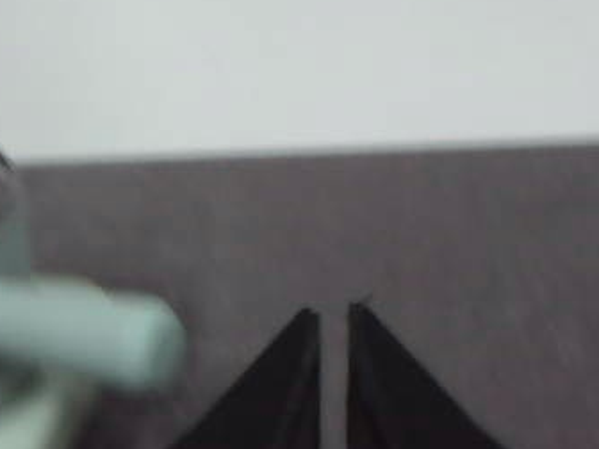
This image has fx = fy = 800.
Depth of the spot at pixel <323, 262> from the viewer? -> Approx. 55.6 centimeters
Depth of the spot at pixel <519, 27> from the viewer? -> Approx. 67.4 centimeters
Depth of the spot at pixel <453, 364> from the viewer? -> Approx. 44.7 centimeters
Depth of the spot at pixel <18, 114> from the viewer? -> Approx. 75.4 centimeters
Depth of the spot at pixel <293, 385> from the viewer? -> Approx. 9.8 centimeters
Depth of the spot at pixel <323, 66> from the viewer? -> Approx. 70.5 centimeters
